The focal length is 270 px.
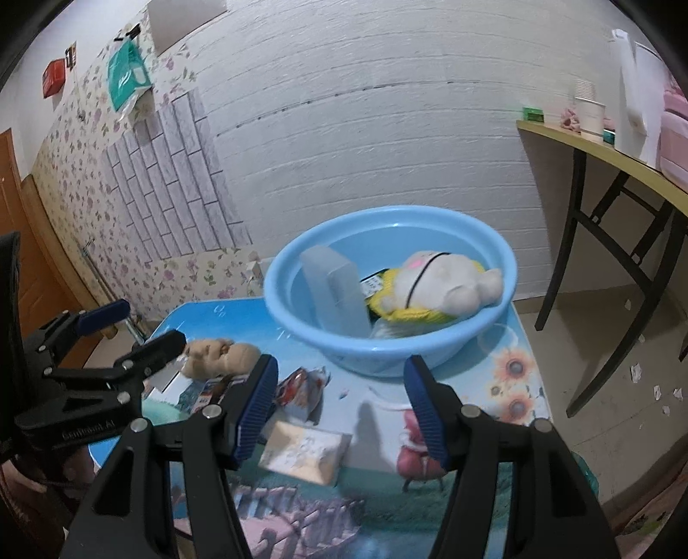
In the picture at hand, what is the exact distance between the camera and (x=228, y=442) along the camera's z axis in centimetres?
6.3

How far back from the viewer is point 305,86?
0.530 m

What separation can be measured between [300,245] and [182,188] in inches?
28.93

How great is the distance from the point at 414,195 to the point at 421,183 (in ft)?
0.143

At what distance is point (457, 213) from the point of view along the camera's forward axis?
294 mm

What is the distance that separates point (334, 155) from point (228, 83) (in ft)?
1.290

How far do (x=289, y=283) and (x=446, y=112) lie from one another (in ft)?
1.991

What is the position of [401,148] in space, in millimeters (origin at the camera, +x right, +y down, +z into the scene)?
(160, -377, 613)

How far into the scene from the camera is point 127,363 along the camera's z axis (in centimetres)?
10.6

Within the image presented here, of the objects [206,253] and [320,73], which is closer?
[320,73]

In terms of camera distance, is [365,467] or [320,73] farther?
[320,73]

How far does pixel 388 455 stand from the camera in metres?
0.183

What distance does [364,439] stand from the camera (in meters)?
0.201

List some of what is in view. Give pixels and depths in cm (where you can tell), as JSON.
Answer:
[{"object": "blue basin", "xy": [386, 358], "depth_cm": 16.3}, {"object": "tan plush bear", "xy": [219, 354], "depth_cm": 25.9}, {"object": "translucent plastic box", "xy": [333, 292], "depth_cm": 21.8}, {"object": "dark bottle", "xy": [373, 281]}, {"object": "beige packet", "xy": [305, 447], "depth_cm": 18.1}, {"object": "red snack packet", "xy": [301, 387], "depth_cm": 22.4}]

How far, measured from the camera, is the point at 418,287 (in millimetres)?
198

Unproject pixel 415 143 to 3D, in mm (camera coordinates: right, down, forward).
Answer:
(197, -387, 599)

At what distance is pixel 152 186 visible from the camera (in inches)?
29.67

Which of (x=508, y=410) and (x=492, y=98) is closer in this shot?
(x=508, y=410)
